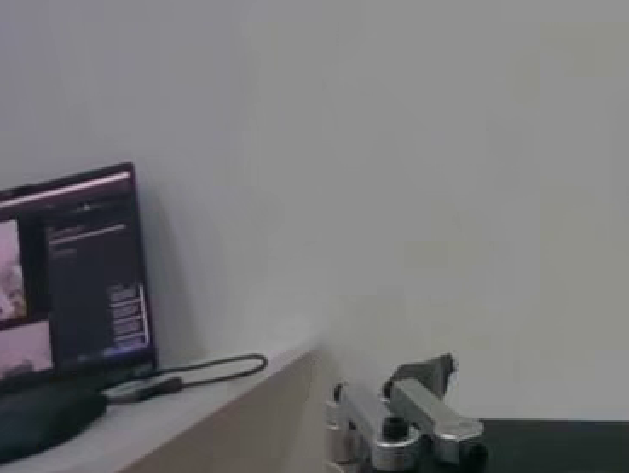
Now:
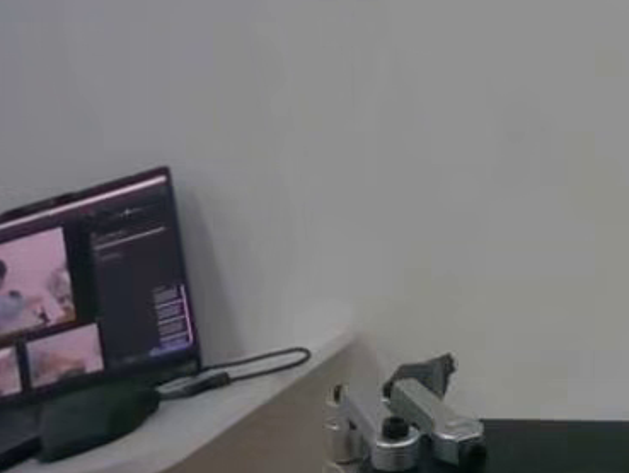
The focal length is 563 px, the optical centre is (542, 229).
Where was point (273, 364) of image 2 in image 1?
[229, 370]
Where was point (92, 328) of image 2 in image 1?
[43, 325]
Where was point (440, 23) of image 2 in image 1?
[418, 33]
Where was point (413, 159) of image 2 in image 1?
[384, 168]
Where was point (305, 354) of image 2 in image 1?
[262, 361]
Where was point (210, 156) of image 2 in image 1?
[177, 154]
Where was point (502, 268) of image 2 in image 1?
[468, 281]
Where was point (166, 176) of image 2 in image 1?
[129, 173]
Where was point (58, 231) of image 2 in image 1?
[12, 223]
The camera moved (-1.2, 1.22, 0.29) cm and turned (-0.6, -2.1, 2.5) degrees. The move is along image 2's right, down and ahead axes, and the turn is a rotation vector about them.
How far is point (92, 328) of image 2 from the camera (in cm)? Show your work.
Match in image 1: (43, 325)
Lens distortion: too large to triangulate
Depth by eye ≈ 69.1 cm
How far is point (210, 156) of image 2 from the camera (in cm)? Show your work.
Match in image 1: (177, 154)
Lens distortion: small
Without the rotation = (177, 154) rotated by (0.6, 2.1, -2.5) degrees = (202, 165)
Shift in y = 165 − 156 = 9 px, too small to triangulate
Depth by eye ≈ 70.8 cm
